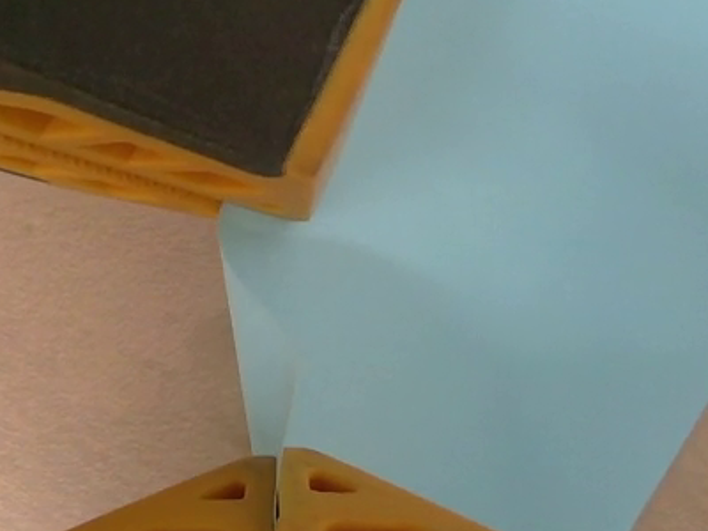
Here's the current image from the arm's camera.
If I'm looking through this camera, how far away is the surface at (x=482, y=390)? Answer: 13.8 centimetres
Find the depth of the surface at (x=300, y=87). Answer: 6.5 centimetres
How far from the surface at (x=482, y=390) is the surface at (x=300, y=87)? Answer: 8.9 centimetres
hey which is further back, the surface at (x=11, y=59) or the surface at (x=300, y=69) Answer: the surface at (x=300, y=69)
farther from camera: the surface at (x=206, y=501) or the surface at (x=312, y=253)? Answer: the surface at (x=312, y=253)
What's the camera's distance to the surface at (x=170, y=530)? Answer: 7.1 centimetres
